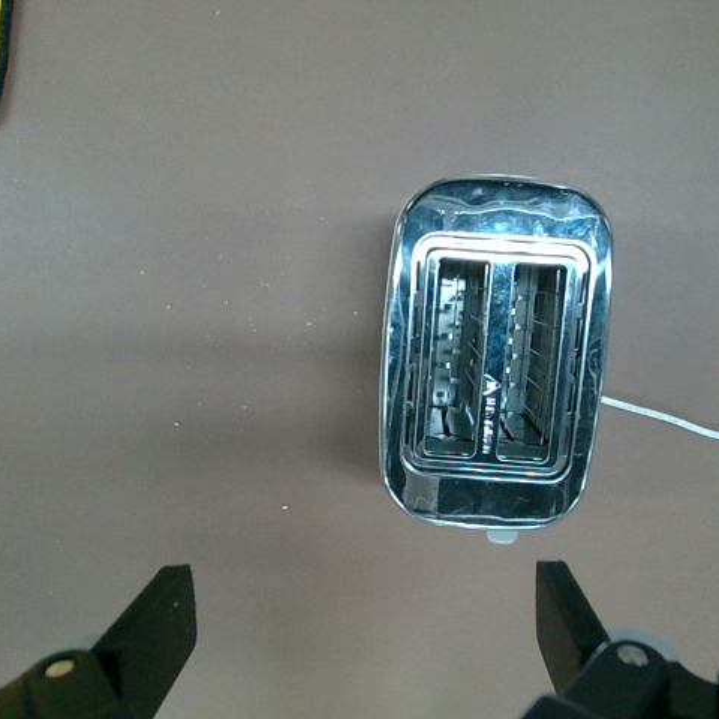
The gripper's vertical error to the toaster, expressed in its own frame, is 2.7 cm up.
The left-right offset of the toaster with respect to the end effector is 7.9 cm to the right.
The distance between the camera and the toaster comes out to 40.0 cm.
